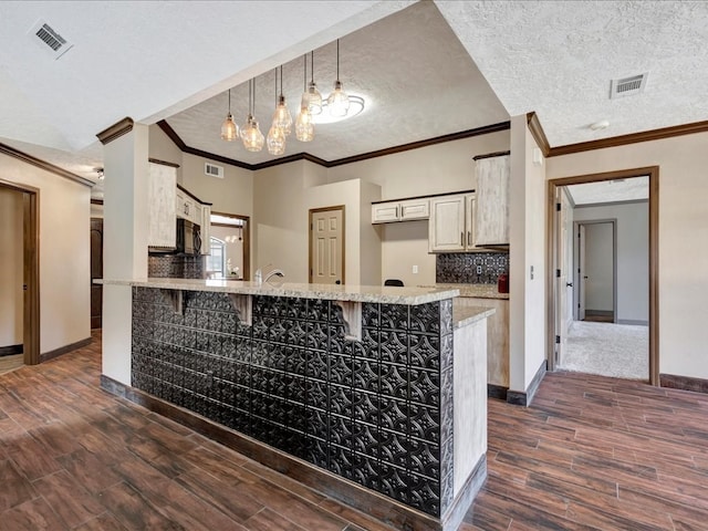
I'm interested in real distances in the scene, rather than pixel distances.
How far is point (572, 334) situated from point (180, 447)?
6.57 meters

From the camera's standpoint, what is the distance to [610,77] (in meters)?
2.70

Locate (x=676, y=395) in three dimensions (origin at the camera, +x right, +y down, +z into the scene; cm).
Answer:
(304, 122, 354)

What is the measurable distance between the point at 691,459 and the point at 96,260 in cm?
859

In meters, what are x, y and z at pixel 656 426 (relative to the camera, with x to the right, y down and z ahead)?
(2.30, 1.22, 2.86)

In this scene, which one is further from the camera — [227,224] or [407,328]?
[227,224]

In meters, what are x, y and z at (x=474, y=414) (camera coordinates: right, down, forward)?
(0.65, 0.81, 2.04)

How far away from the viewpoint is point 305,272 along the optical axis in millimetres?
5949

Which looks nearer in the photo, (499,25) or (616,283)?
(499,25)

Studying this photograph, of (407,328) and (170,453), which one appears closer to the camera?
(407,328)

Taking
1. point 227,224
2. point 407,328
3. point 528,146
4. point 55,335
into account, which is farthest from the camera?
point 227,224

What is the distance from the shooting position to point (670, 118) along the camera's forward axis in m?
3.46

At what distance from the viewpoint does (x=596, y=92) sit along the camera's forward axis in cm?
292

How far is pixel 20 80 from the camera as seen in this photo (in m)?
3.34

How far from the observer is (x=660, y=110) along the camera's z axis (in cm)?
327

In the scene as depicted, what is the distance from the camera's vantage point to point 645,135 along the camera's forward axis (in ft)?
12.4

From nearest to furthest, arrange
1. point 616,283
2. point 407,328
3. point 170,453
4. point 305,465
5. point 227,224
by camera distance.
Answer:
point 407,328
point 305,465
point 170,453
point 616,283
point 227,224

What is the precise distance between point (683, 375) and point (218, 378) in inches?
170

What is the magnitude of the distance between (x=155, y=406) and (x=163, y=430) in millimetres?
403

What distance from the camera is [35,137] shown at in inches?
154

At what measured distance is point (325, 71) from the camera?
11.4 ft

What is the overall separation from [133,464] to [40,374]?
288cm

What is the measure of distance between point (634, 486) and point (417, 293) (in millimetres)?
1732
